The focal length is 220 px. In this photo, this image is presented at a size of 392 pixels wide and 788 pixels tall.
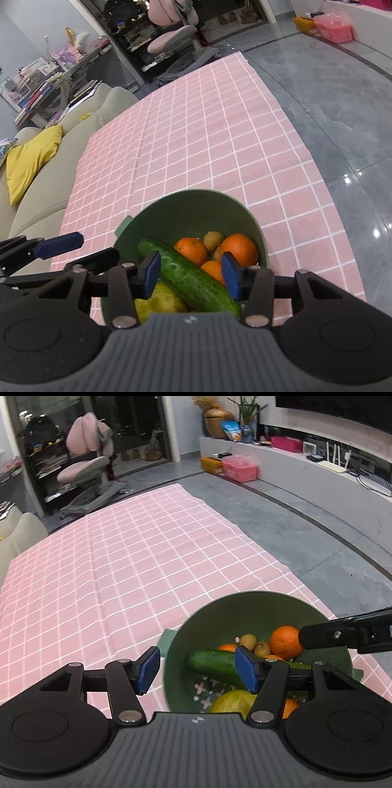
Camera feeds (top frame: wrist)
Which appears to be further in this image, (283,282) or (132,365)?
(283,282)

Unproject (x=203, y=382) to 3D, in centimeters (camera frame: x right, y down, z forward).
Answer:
(0.2, 3.8, 3.4)

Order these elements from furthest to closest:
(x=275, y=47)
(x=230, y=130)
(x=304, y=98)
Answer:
1. (x=275, y=47)
2. (x=304, y=98)
3. (x=230, y=130)

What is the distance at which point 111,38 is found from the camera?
1.867 meters

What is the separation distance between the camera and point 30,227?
2.299 ft

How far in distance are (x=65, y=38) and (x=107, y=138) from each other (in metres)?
2.184

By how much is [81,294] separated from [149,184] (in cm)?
37.8

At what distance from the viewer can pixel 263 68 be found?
1.328 m

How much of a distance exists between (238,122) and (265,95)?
96 mm

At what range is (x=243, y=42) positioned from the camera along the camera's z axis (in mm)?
1827

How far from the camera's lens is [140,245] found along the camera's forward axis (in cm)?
26.7

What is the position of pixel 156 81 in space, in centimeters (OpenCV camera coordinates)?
(-41.8, -124.5, 220.2)

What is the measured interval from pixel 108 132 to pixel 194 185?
555mm

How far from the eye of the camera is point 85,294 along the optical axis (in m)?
0.074

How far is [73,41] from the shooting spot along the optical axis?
178.8 centimetres

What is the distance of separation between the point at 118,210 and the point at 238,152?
26.4cm

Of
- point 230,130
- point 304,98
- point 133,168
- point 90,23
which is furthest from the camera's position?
point 90,23

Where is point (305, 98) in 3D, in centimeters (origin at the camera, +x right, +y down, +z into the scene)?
(55.2, -49.3, 96.5)

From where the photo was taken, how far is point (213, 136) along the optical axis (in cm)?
43.5

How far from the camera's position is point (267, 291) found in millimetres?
73

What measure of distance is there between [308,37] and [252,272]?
206.3 cm

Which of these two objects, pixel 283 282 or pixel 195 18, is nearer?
pixel 283 282
